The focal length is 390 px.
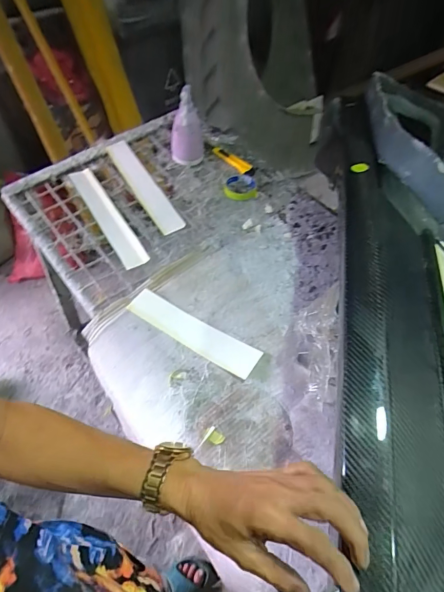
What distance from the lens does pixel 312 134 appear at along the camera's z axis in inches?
85.72

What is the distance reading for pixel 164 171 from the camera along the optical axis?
1.057 meters

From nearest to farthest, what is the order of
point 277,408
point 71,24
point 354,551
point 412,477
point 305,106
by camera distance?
point 354,551
point 412,477
point 277,408
point 71,24
point 305,106

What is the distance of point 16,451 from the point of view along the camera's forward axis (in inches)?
14.52

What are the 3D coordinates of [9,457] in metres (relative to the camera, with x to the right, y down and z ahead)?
(-0.202, 0.153, 0.368)

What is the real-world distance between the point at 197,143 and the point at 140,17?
772 millimetres

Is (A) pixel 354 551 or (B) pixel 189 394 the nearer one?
(A) pixel 354 551

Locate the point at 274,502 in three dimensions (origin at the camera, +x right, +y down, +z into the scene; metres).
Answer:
(0.040, 0.158, 0.297)

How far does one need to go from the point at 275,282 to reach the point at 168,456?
0.529m

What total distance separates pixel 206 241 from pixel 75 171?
0.416 meters

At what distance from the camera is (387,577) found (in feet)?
0.995

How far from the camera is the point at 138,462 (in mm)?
362

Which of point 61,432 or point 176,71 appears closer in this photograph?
point 61,432

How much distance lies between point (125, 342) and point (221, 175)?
0.542 metres

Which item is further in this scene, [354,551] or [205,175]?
[205,175]

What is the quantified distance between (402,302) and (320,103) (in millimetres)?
1967

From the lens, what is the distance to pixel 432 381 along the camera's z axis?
41.6 cm

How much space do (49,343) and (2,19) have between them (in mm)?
1168

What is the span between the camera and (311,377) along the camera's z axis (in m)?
0.654

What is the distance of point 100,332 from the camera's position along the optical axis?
781mm

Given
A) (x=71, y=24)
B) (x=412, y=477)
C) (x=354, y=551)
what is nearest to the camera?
(x=354, y=551)

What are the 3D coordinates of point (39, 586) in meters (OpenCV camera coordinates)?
(-0.127, 0.201, 0.269)

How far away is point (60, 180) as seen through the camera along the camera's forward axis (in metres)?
1.011
